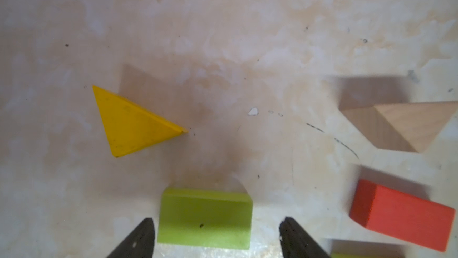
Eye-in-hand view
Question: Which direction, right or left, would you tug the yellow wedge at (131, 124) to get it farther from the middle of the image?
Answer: left

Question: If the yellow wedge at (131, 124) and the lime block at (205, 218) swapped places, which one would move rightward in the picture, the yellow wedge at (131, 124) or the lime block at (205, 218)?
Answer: the yellow wedge

